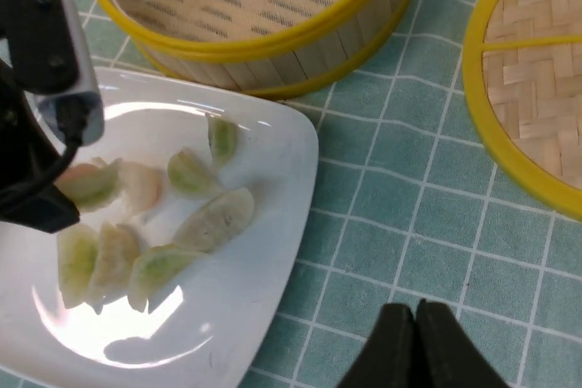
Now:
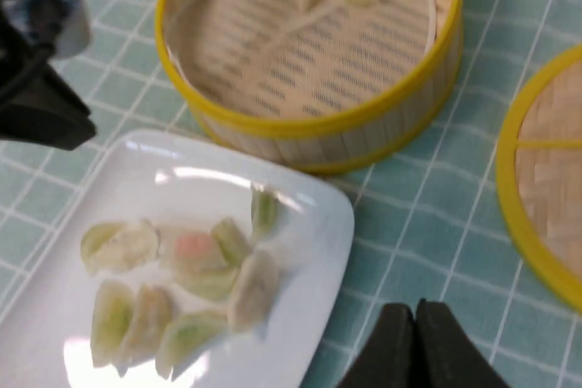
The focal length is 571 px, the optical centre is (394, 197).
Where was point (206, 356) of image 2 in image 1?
[181, 287]
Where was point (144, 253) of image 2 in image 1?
[101, 193]
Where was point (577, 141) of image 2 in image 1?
[546, 36]
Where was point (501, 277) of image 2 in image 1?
[476, 183]
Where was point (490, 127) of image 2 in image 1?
[454, 33]
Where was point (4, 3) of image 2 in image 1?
moved
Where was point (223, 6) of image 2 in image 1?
out of view
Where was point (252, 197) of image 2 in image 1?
[209, 127]
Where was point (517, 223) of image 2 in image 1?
[489, 128]
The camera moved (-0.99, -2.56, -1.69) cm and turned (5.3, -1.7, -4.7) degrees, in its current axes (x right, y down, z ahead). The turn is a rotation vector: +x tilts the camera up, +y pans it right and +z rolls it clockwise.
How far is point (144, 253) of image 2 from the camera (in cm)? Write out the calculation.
In image 1: (101, 193)
Lens distortion: small
Without the rotation = (101, 193) rotated by (-5.3, 1.7, 4.7) degrees = (121, 222)
Parallax in y = 222 - 253 = -31 px
Pixels from centre = 222 - 197 = 25 px
Depth = (focal length * move down - pixels from centre * move ahead) / parallax = (571 * (-2.56) - 25 * (-1.69)) / (-31) = (-1461.76 - (-42.25)) / (-31) = -1419.51 / (-31) = 45.8 cm
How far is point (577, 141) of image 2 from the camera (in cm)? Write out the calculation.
In image 1: (546, 36)
Lens distortion: small
Without the rotation = (546, 36) rotated by (-5.3, 1.7, 4.7) degrees = (571, 104)
Parallax in y = 104 - 141 = -37 px
Pixels from centre = 104 - 197 = -93 px
Depth = (focal length * move down - pixels from centre * move ahead) / parallax = (571 * (-2.56) - (-93) * (-1.69)) / (-37) = (-1461.76 - 157.17) / (-37) = -1618.93 / (-37) = 43.8 cm
